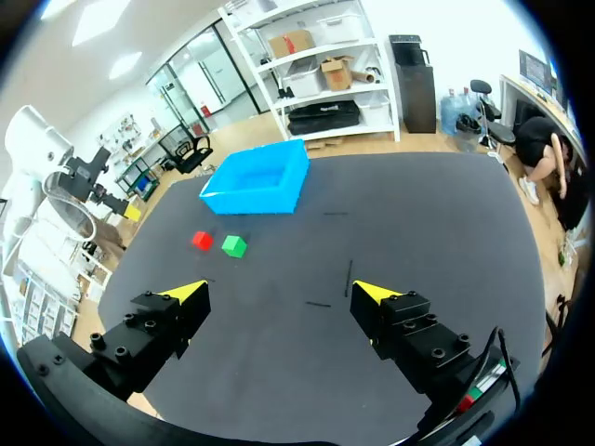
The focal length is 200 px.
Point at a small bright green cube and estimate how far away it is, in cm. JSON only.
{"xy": [234, 245], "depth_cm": 34.8}
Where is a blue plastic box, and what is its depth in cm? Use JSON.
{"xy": [258, 180], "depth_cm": 50.4}
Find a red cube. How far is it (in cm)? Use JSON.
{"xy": [203, 241], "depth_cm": 40.2}
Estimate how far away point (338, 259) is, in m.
0.287
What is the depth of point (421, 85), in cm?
108.7
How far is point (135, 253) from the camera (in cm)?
54.2
